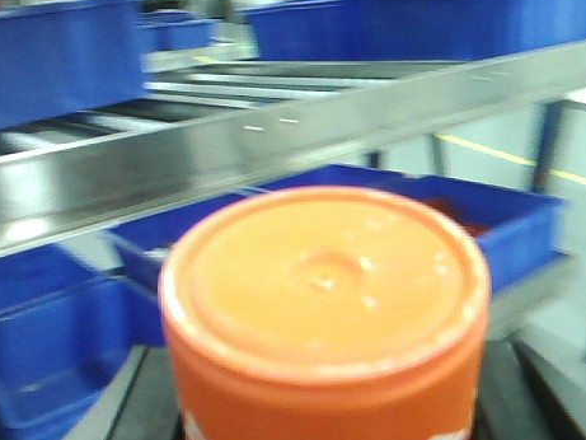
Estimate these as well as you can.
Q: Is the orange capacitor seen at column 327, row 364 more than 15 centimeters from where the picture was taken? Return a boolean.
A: False
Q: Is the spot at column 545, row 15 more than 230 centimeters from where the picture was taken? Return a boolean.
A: False
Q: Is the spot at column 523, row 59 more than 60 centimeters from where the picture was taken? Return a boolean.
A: True
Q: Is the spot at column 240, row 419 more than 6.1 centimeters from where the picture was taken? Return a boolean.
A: True
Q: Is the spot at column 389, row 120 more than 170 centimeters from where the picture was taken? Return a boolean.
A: False
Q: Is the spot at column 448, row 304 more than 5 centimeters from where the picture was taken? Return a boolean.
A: True
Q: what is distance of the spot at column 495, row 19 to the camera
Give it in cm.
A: 113.8 centimeters
